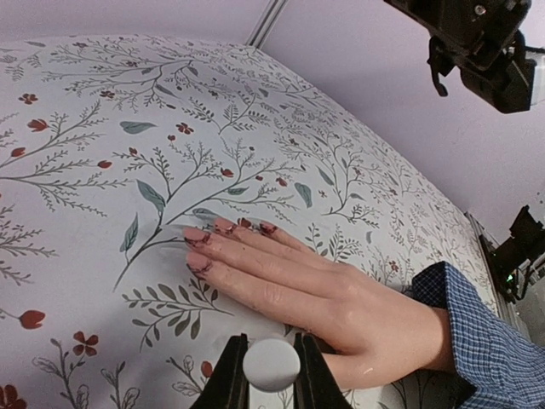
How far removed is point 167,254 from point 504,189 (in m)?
0.792

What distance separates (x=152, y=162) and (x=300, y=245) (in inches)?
4.69

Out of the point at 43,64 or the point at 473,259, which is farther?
the point at 473,259

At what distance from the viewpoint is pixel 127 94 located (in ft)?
0.782

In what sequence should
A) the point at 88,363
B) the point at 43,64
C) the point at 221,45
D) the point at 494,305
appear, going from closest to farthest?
the point at 88,363 → the point at 43,64 → the point at 494,305 → the point at 221,45

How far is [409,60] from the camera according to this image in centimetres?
58.6

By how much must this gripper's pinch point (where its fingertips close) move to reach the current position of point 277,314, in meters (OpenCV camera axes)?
(0.003, 0.005, 0.044)

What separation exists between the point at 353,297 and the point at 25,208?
0.187 metres

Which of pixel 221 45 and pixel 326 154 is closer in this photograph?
pixel 326 154

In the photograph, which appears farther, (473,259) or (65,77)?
(473,259)

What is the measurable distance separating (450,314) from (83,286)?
0.223 meters

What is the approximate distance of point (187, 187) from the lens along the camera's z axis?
0.645 feet

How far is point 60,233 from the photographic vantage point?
122 mm

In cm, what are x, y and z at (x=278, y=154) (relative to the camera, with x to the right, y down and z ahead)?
(0.8, -4.8, 29.9)

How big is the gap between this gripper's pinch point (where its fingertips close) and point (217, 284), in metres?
0.047

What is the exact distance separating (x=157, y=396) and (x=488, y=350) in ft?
0.722

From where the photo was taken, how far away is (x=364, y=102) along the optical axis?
0.674 m

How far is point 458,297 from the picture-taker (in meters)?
0.180

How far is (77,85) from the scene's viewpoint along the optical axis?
0.682 ft

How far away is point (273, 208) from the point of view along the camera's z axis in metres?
0.230

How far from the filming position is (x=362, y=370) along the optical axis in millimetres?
131

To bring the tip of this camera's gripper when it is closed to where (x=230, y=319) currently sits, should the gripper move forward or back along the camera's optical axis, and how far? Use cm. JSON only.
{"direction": "forward", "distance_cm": 4.9}

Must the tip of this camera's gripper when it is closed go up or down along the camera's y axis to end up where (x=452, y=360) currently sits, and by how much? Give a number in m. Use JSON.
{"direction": "down", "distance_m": 0.060}

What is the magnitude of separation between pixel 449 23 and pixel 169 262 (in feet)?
0.704

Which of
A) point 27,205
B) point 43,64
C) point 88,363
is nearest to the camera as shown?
point 88,363

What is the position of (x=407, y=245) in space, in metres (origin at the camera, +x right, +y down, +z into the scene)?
(0.161, 0.053, 0.311)

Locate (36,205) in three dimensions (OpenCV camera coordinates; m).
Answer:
(-0.126, 0.003, 0.122)
